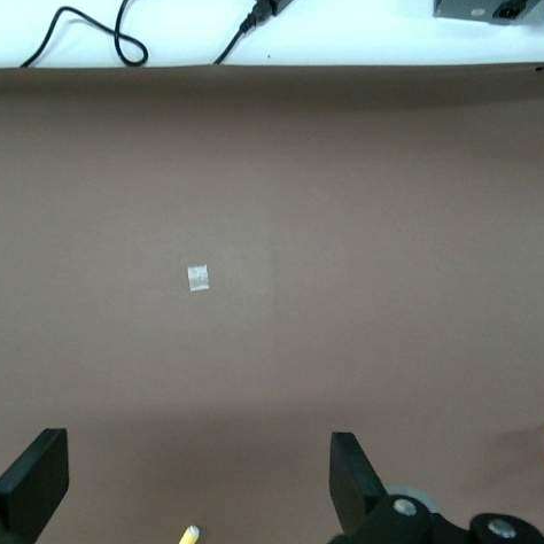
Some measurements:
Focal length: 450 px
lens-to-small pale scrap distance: 55.4 cm
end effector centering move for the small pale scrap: 2.8 cm to the left, then 2.8 cm up
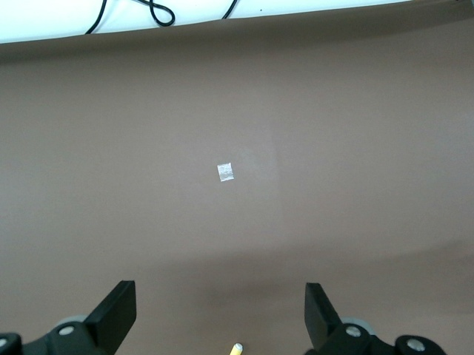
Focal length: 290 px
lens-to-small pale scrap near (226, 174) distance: 50.6 cm
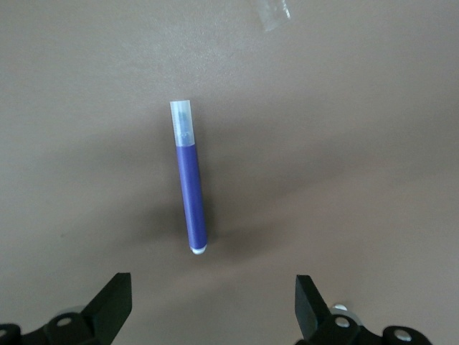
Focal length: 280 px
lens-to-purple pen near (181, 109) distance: 21.5 cm
